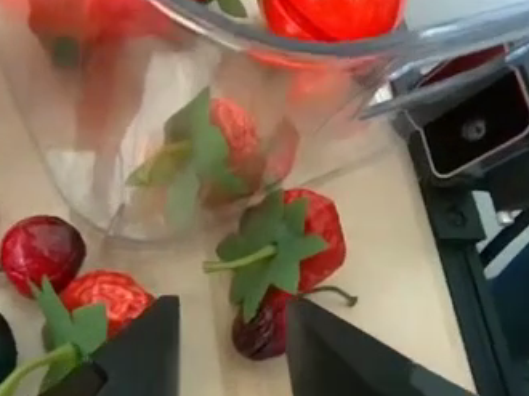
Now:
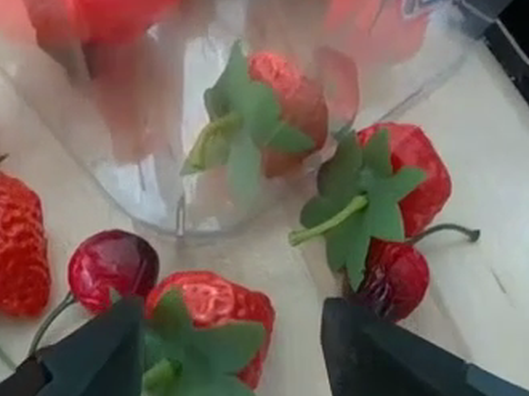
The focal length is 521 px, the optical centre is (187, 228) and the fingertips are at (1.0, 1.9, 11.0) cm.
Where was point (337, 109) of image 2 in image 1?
[273, 167]
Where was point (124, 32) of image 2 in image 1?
[112, 38]
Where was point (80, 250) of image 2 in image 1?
[18, 227]
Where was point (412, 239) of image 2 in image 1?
[303, 293]
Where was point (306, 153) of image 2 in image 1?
[238, 196]
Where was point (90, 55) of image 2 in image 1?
[80, 53]
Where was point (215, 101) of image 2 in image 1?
[174, 129]
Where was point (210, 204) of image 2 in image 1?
[144, 215]
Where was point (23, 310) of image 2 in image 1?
out of view
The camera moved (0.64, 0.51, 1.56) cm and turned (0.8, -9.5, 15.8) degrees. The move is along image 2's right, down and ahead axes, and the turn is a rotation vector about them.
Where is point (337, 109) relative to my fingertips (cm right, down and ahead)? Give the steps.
In image 1: (273, 167)
Lens distortion: small
Corrected for the turn = (273, 167) rotated by (-0.8, 9.5, -15.8) degrees = (344, 138)
Disparity in y = 138 - 109 = 29 px
Pixels from centre = 138 - 228 = -90 px
Depth = (focal length * move down - pixels from centre * move ahead) / disparity = (521 * 0.51 - (-90) * 1.56) / 29 = (265.71 - (-140.4)) / 29 = 406.11 / 29 = 14.0 cm
Right of the camera = (x - centre x) * depth / focal length = (337 - 187) * 14.0 / 521 = 4.0 cm
Down from the camera = (y - centre y) * depth / focal length = (109 - 228) * 14.0 / 521 = -3.2 cm
From the fingertips = (right, down, depth) - fingertips = (4.0, -3.2, 14.0) - (1.0, 1.9, 11.0) = (3.0, -5.1, 3.0) cm
Would closing now pinch that exact spot? no
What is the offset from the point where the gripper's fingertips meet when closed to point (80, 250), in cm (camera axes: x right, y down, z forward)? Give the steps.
In image 1: (18, 227)
Lens distortion: small
Corrected for the turn = (18, 227) rotated by (-0.8, 9.5, -15.8) degrees = (115, 267)
Disparity in x = 115 - 80 = 35 px
Pixels from centre = 115 - 187 = -72 px
Depth = (focal length * move right - pixels from centre * move ahead) / disparity = (521 * 0.64 - (-72) * 1.56) / 35 = (333.44 - (-112.32)) / 35 = 445.76 / 35 = 12.7 cm
Right of the camera = (x - centre x) * depth / focal length = (80 - 187) * 12.7 / 521 = -2.6 cm
Down from the camera = (y - centre y) * depth / focal length = (250 - 228) * 12.7 / 521 = 0.5 cm
From the fingertips = (right, down, depth) - fingertips = (-2.6, 0.5, 12.7) - (1.0, 1.9, 11.0) = (-3.6, -1.4, 1.7) cm
Would closing now pinch that exact spot? no
